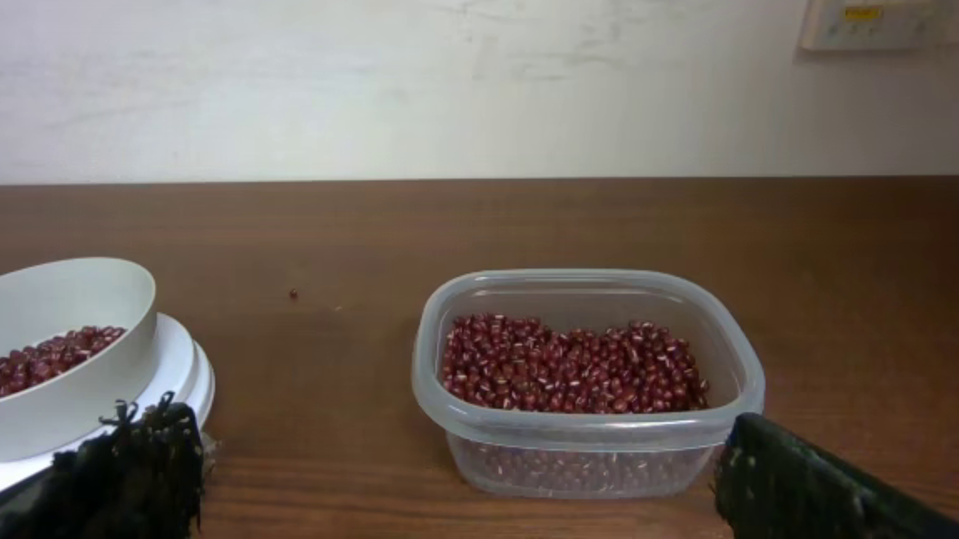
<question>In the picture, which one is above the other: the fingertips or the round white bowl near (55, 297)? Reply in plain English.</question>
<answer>In the picture, the round white bowl near (55, 297) is above the fingertips.</answer>
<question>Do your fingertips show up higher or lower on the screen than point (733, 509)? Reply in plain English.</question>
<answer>In the camera image, the fingertips appear higher than point (733, 509).</answer>
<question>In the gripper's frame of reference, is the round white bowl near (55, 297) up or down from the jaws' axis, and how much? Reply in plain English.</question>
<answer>In gripper coordinates, the vertical correction needed to align with the round white bowl near (55, 297) is 9.3 centimeters down.</answer>
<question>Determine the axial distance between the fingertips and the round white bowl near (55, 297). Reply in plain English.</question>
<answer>Along the gripper's pointing direction, the round white bowl lies ahead of the fingertips by 20.1 centimeters.</answer>
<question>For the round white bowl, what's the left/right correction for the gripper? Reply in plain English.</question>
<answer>The left/right displacement of the round white bowl relative to the tool tip is 24.5 centimeters left.</answer>
